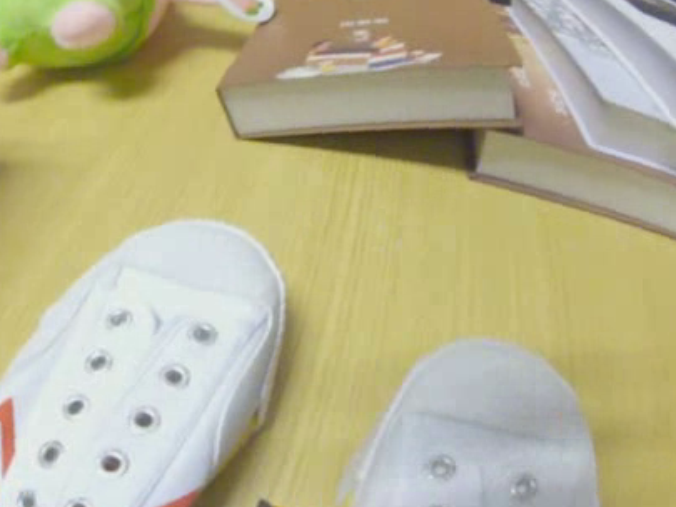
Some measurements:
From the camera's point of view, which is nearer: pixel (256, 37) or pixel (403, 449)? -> pixel (403, 449)
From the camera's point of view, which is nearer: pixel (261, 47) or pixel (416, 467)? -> pixel (416, 467)
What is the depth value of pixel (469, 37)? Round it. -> 0.30 metres
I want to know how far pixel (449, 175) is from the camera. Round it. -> 0.31 metres
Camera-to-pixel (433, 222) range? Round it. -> 0.29 metres
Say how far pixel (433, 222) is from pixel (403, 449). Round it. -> 0.16 metres
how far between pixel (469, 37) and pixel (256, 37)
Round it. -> 0.15 metres
